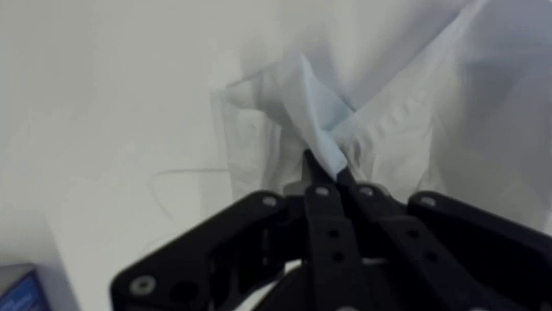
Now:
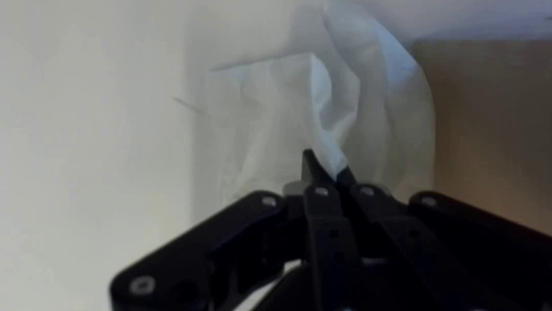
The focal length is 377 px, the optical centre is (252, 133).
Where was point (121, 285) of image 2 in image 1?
on the gripper
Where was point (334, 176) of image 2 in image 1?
on the gripper
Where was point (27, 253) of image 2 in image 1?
hidden
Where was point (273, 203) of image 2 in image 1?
on the gripper
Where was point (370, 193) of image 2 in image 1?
on the gripper
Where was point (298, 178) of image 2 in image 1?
moved
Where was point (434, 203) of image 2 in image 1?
on the gripper
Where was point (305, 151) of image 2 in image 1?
moved
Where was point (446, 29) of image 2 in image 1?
out of view
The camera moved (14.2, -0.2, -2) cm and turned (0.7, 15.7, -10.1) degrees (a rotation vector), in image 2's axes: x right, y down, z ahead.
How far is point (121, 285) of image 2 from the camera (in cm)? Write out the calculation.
In image 1: it moves with the camera, so can't triangulate
Depth ≈ 8.4 cm
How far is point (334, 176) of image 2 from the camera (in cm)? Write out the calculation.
In image 1: it moves with the camera, so can't triangulate
Depth ≈ 14.1 cm
